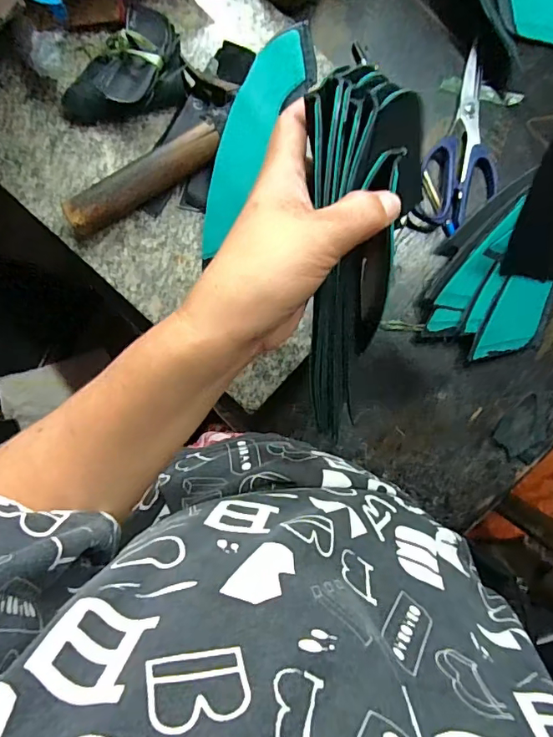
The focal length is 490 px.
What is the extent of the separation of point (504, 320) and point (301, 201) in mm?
278

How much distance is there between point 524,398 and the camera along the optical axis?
18.00 inches

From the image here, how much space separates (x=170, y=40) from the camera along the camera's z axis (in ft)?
1.32

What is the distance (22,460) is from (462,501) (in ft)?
1.21

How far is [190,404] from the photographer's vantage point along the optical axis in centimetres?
26.3

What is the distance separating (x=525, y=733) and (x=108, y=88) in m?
0.48

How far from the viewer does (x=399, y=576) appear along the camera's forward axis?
11.42 inches

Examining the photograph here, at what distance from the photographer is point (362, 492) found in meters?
0.33

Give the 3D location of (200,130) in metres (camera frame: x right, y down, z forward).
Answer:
(-0.061, -0.192, 0.398)

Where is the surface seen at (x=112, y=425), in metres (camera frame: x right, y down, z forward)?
(-0.083, 0.029, 0.250)

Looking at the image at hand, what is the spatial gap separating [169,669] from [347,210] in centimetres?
19.4

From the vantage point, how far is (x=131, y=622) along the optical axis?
18.7 cm

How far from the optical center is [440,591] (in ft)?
0.98

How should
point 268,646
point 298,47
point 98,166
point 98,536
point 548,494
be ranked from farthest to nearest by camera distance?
point 548,494 > point 98,166 > point 298,47 > point 98,536 > point 268,646

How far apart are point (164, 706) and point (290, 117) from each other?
25.8 centimetres

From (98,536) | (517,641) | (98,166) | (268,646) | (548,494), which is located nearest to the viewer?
(268,646)

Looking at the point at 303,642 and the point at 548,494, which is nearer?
the point at 303,642

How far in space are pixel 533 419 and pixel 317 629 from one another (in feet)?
1.14

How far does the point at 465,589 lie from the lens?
325 mm

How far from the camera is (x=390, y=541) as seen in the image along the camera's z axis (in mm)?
309

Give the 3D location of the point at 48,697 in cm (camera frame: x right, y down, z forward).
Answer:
(-7.0, 10.1, 15.2)

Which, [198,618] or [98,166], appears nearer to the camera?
[198,618]

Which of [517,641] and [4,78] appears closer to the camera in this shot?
[517,641]
